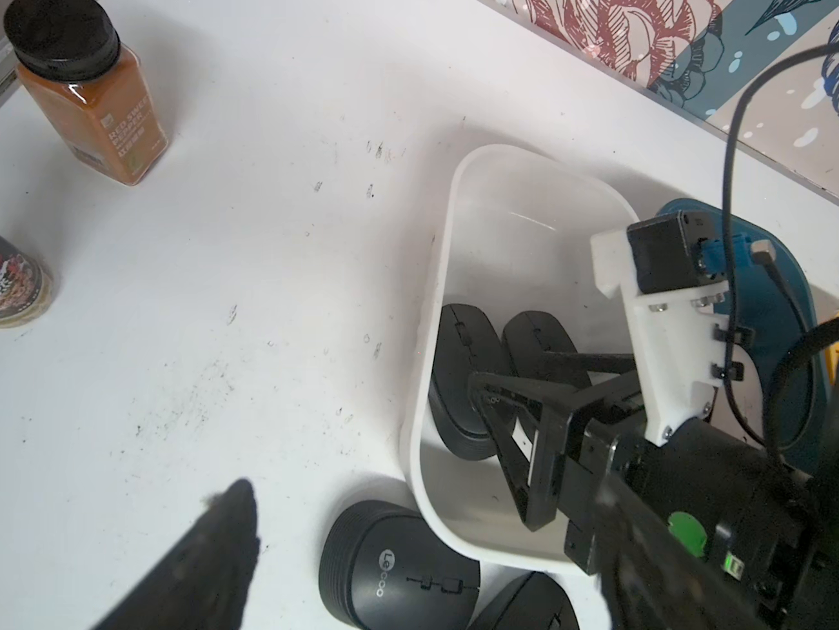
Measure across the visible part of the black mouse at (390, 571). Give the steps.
Actual size ≈ 9.7 cm
Endpoints: (323, 549), (476, 600)
Size in the image = √((476 − 323)² + (600 − 549)²) = 161 px
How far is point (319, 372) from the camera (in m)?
0.290
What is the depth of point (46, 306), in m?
0.253
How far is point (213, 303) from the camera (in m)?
0.284
